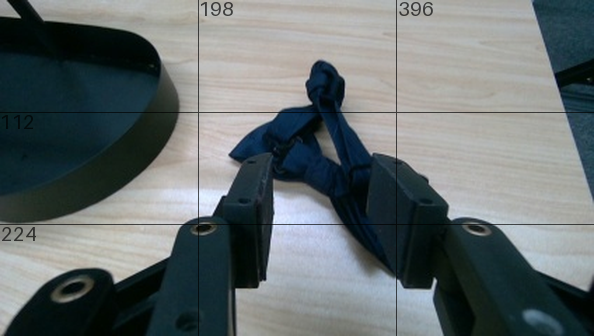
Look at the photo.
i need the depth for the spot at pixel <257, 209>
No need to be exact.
8 cm.

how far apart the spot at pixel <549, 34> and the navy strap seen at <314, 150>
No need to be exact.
162 cm.

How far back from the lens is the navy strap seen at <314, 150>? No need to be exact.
17 cm.

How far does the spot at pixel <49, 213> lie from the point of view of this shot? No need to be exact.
17 cm.

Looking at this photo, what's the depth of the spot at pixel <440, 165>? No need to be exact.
18 cm.

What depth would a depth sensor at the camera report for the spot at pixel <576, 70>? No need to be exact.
99 cm.

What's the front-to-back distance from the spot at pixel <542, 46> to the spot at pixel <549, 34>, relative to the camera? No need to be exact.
103 cm.

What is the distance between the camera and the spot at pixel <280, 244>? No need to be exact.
16 cm.

